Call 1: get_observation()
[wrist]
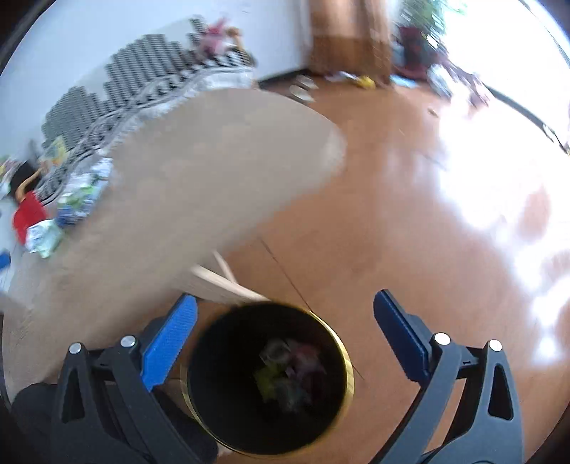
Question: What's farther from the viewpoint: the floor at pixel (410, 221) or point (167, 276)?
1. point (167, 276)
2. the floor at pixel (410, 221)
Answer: 2

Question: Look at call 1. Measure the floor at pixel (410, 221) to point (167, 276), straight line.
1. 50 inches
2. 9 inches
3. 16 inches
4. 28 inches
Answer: 4

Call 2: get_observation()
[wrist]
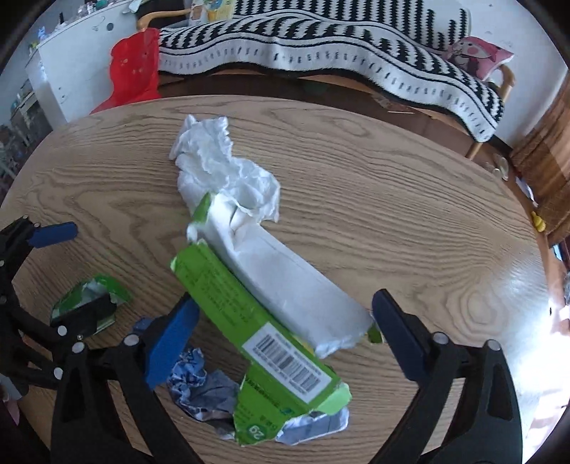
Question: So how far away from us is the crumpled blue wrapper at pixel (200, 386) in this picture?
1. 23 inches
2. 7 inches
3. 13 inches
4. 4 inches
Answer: 4

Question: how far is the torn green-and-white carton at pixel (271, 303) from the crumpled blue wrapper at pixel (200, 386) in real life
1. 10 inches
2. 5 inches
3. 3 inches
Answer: 3

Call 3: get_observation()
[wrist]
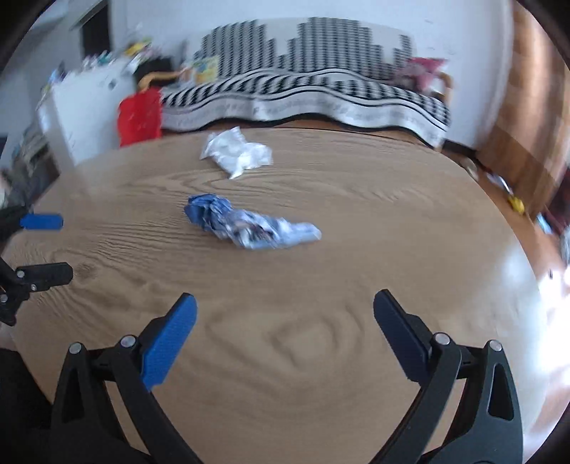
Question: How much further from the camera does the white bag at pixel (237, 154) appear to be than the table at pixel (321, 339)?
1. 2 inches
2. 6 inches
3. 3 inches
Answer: 2

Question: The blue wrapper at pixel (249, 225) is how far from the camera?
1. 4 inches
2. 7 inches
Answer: 2

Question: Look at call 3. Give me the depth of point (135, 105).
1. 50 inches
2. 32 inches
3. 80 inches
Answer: 2

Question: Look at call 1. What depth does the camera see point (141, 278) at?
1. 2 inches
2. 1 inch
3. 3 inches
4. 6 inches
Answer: 4

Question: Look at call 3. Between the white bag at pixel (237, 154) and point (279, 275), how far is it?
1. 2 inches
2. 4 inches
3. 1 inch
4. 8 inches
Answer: 4

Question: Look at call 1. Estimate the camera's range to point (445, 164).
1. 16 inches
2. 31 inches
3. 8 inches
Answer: 2

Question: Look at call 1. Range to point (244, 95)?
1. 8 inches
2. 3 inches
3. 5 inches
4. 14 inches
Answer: 4

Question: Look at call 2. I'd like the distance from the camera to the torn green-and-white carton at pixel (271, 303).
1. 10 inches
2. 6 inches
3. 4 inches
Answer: 3

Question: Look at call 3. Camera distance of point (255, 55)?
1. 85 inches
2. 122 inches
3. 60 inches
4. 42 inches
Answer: 4

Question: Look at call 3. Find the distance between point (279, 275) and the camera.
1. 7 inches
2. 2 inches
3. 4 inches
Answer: 1

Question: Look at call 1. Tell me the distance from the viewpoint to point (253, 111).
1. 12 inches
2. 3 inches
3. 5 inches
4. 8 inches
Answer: 1

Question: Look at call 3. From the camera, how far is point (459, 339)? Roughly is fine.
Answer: 5 inches.

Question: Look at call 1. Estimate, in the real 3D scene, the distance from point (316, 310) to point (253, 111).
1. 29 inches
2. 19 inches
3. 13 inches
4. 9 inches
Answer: 2

